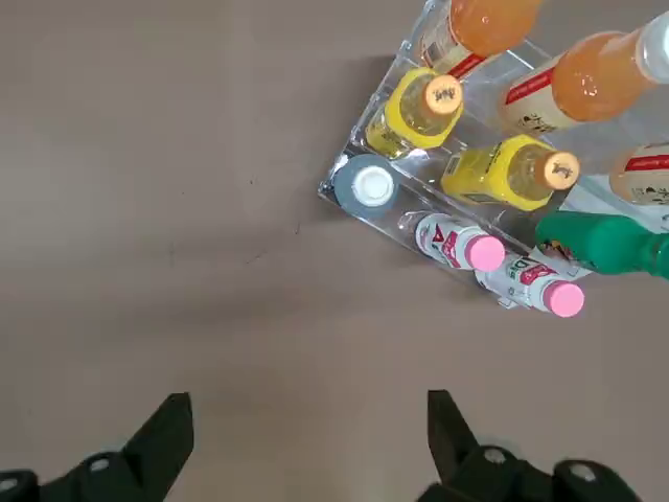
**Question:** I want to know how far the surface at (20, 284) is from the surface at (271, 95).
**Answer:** Approximately 48 cm.

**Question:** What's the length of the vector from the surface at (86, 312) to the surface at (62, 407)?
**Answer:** I get 17 cm.

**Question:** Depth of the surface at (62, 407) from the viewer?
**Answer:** Roughly 65 cm.

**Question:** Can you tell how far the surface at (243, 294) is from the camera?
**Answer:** Around 64 cm.

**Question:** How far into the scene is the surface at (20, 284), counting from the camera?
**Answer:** 62 cm from the camera.

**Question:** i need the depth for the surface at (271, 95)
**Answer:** The camera is 59 cm from the surface at (271, 95).

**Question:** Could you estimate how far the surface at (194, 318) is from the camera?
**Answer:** The surface at (194, 318) sits about 64 cm away.

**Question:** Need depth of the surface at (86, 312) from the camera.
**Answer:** 63 cm.

